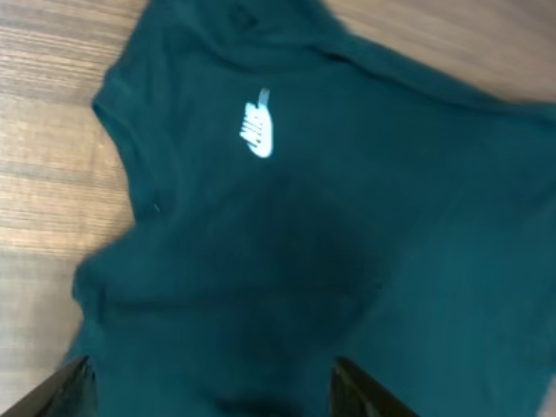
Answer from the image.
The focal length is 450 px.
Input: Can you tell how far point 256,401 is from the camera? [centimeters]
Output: Point 256,401 sits about 36.6 centimeters away.
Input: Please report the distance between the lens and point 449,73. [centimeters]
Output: Close to 42.6 centimeters.
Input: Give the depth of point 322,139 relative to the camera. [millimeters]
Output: I'd estimate 371 millimeters.
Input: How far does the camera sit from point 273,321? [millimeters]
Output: The camera is 366 millimeters from point 273,321.
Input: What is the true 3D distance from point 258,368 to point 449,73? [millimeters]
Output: About 308 millimeters, straight-line.
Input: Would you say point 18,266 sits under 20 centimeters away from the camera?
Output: No
